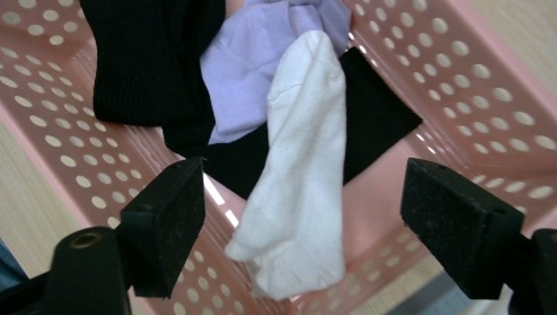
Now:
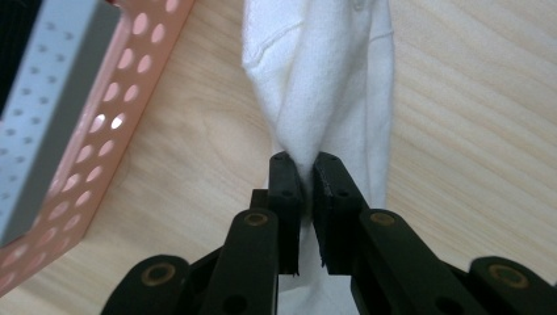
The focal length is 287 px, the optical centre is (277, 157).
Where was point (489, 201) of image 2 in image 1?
out of view
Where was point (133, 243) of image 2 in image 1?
out of view
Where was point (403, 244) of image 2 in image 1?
on the gripper
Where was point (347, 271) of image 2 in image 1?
on the gripper
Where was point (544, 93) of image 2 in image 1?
out of view
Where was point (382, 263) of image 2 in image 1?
on the gripper
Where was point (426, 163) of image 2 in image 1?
out of view
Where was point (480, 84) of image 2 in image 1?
out of view
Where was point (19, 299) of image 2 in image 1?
out of view
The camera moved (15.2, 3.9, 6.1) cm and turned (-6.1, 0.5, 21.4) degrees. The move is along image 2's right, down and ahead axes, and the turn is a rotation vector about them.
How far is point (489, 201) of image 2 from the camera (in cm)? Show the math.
Same point in image 1: out of view, so can't triangulate
Depth ≈ 14.9 cm
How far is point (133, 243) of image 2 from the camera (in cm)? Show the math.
Same point in image 1: out of view, so can't triangulate
Depth ≈ 16.8 cm
